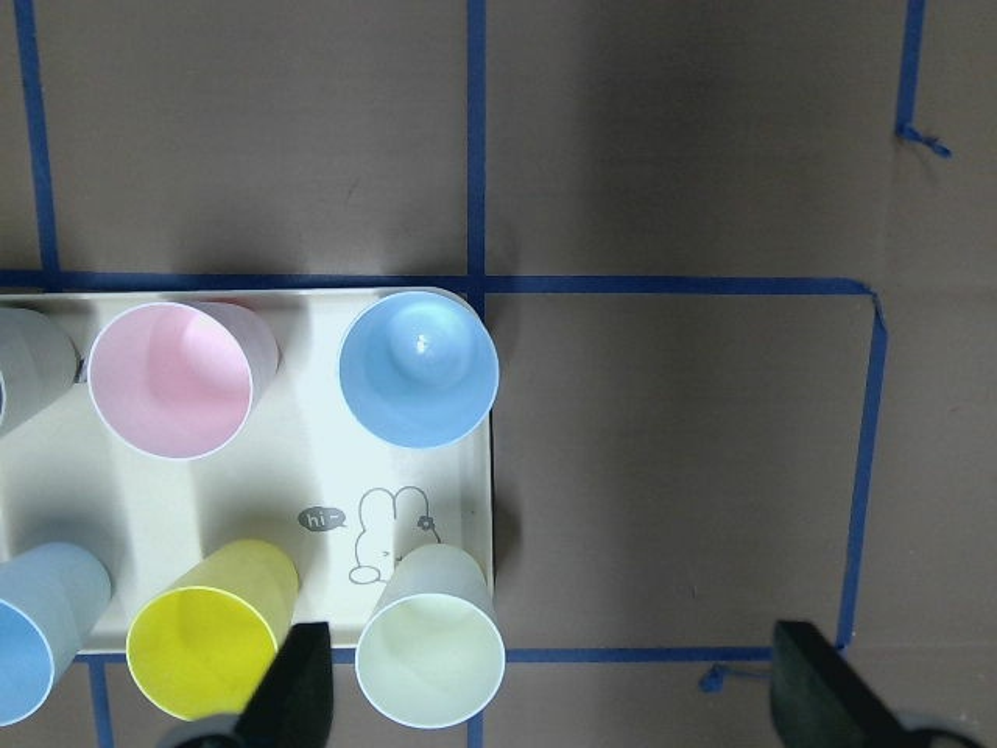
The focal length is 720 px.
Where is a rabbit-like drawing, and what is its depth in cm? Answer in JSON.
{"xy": [390, 515], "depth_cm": 44.6}
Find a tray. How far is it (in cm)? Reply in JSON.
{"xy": [302, 482], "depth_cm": 44.0}
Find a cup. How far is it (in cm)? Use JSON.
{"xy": [430, 650], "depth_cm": 43.3}
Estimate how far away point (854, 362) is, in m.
0.43
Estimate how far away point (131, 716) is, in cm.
46.8
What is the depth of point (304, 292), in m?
0.41
